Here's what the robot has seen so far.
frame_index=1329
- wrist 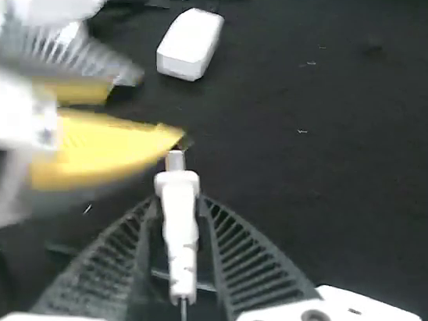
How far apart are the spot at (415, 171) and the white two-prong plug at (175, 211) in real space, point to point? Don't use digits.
eighteen centimetres
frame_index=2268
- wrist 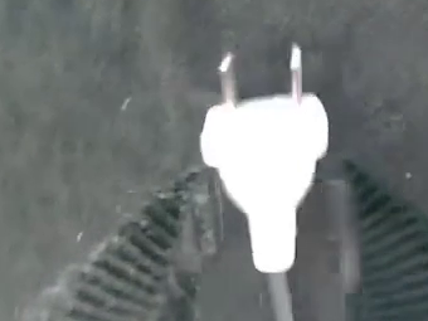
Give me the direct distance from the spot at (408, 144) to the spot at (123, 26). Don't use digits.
seven centimetres
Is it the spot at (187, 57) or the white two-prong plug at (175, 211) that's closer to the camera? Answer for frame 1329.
the white two-prong plug at (175, 211)
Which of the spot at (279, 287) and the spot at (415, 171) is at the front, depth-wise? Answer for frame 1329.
the spot at (279, 287)
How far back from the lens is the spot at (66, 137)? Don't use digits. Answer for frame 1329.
ten centimetres
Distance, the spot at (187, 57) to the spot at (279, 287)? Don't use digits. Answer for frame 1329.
eighteen centimetres
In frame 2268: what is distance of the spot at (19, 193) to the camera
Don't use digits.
fourteen centimetres
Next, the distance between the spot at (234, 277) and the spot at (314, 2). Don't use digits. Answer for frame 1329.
twenty-eight centimetres
